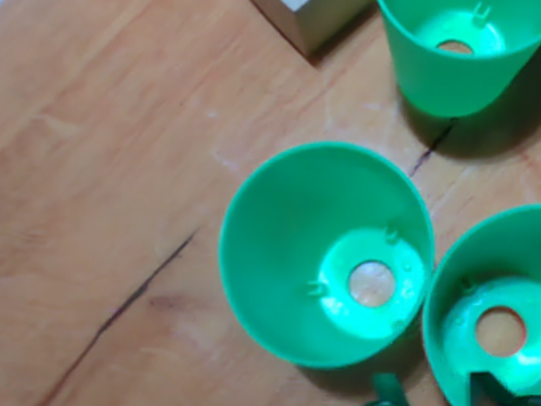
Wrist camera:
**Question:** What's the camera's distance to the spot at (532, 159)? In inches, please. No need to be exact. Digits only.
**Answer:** 13

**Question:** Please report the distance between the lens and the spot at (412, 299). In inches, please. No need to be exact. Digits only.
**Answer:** 13

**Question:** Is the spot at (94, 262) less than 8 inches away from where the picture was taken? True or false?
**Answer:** False.

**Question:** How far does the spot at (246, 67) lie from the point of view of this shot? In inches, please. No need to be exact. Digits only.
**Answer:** 14

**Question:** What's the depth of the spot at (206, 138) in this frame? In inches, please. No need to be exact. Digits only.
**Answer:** 14

